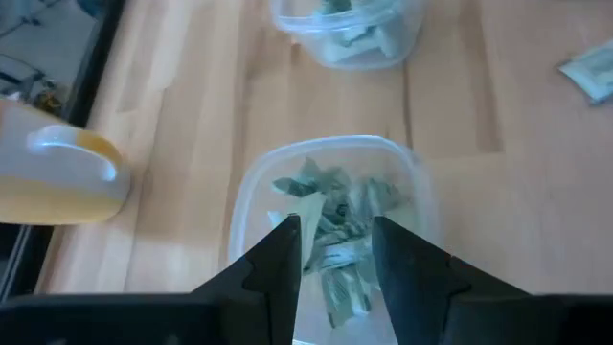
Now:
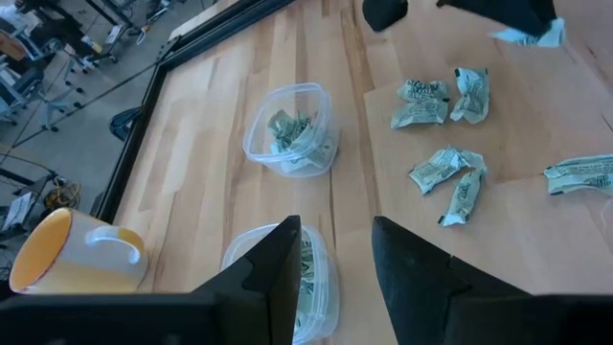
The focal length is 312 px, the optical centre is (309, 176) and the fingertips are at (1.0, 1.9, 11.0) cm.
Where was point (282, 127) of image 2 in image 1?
out of view
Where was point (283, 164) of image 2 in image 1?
[326, 46]
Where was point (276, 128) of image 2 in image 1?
out of view
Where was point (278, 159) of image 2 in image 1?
[321, 33]
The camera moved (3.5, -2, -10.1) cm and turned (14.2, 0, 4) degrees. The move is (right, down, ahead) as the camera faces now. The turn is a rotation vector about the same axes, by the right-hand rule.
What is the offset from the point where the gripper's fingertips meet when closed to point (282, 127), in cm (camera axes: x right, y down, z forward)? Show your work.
Same point in image 1: out of view, so can't triangulate
Estimated depth ≈ 31.1 cm
Right of the camera = (x - centre x) × depth / focal length = (282 - 309) × 31.1 / 312 = -2.7 cm
Down from the camera = (y - centre y) × depth / focal length = (127 - 176) × 31.1 / 312 = -4.9 cm
From the fingertips = (right, down, depth) - fingertips = (-2.7, -4.9, 31.1) - (1.0, 1.9, 11.0) = (-3.7, -6.8, 20.1) cm
If I closed now, would that point be between the fingertips? no
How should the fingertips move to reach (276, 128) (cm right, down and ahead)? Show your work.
Same point in image 1: out of view, so can't triangulate
Estimated depth ≈ 31.5 cm
Right of the camera = (x - centre x) × depth / focal length = (276 - 309) × 31.5 / 312 = -3.3 cm
Down from the camera = (y - centre y) × depth / focal length = (128 - 176) × 31.5 / 312 = -4.8 cm
From the fingertips = (right, down, depth) - fingertips = (-3.3, -4.8, 31.5) - (1.0, 1.9, 11.0) = (-4.3, -6.7, 20.5) cm
If I closed now, would that point be between the fingertips? no
